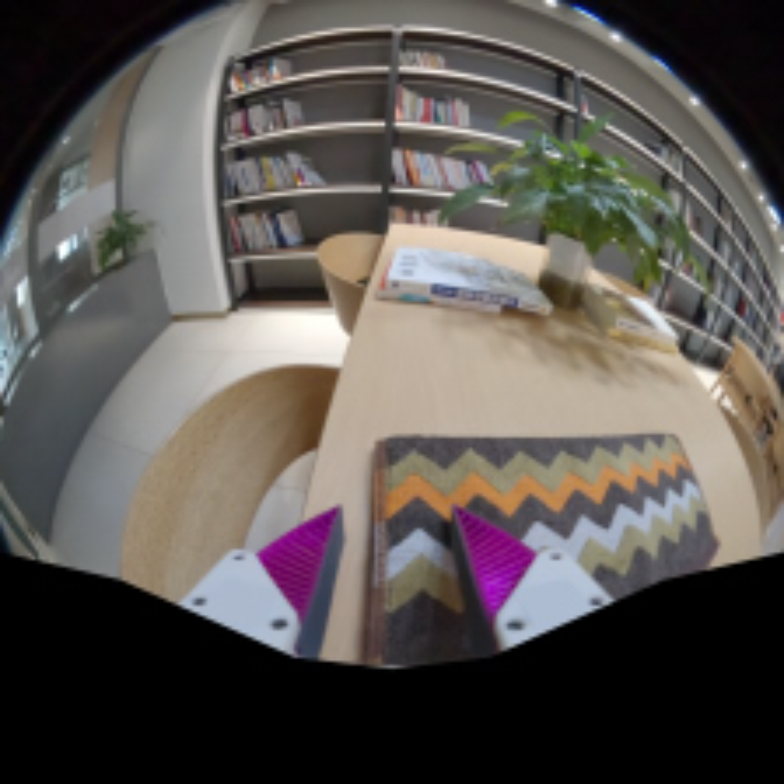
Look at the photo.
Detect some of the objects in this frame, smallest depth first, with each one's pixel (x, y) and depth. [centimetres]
- zigzag patterned placemat: [631, 512]; 17.7 cm
- wooden chair: [197, 498]; 27.1 cm
- book: [631, 320]; 41.0 cm
- book: [414, 271]; 45.2 cm
- wooden chair: [344, 260]; 82.0 cm
- book: [288, 222]; 168.5 cm

